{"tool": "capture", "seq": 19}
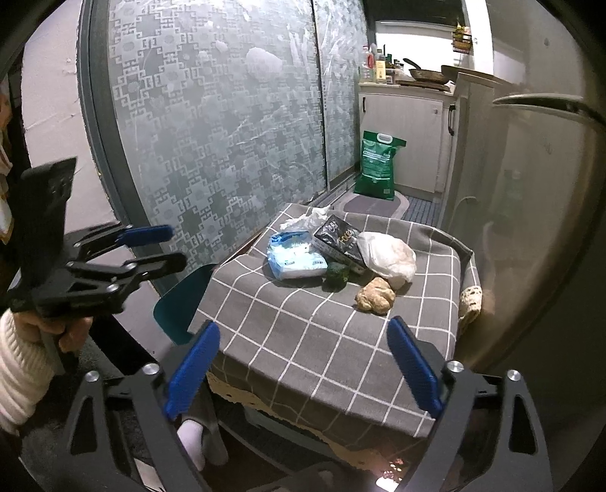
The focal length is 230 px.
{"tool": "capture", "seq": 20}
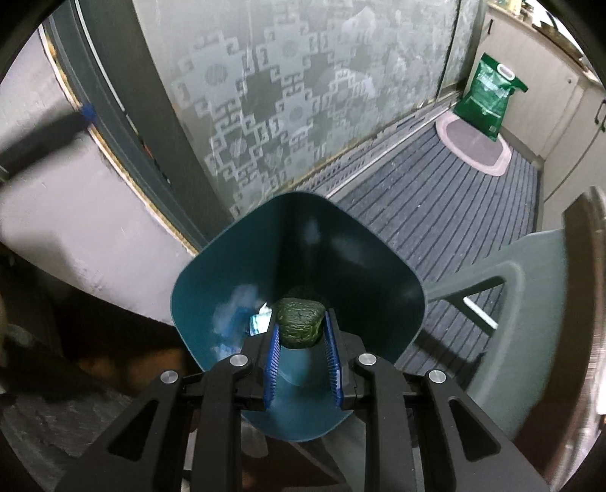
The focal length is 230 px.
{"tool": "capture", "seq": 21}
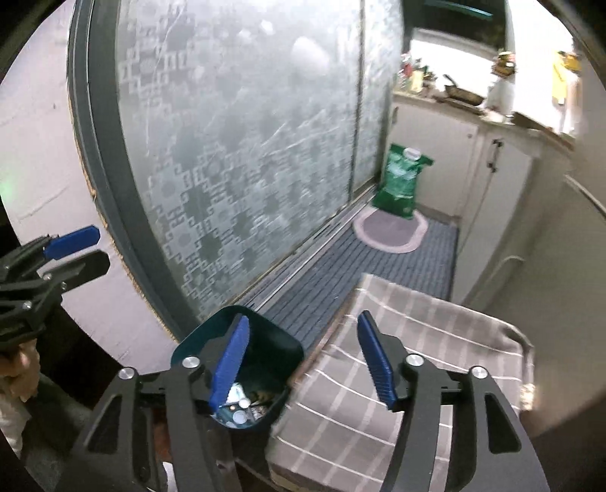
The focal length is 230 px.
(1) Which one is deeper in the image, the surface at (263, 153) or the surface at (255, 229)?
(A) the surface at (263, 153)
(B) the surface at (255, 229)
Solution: (B)
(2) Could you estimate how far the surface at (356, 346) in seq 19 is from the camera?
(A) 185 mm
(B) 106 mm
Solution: (A)
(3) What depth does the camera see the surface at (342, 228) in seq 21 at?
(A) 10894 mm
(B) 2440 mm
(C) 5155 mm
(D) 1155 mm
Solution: (D)
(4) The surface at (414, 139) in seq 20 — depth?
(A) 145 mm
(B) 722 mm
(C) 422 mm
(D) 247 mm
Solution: (B)
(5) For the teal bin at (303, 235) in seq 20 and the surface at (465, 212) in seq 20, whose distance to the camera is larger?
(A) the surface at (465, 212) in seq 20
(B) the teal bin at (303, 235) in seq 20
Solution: (A)
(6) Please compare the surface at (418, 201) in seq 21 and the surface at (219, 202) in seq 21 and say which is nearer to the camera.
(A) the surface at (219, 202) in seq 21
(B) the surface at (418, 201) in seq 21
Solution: (A)
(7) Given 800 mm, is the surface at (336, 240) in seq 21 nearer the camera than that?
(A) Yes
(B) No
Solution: (B)
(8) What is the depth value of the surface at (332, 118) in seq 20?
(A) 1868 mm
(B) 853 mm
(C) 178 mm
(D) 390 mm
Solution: (D)
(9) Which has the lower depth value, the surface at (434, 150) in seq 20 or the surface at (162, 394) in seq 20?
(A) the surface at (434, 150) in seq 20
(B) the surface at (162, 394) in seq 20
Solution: (B)
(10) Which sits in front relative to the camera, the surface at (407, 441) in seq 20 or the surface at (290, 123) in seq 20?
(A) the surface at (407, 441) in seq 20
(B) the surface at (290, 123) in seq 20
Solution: (A)
